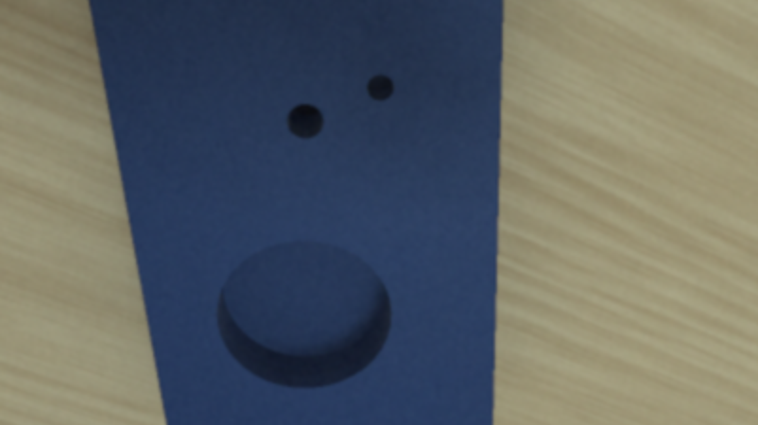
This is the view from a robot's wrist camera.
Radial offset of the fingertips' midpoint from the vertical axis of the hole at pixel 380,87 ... 0.04 meters
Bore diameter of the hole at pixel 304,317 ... 0.04 meters
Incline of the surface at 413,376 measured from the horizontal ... 0 deg
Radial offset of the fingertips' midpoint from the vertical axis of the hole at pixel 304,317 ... 0.02 meters
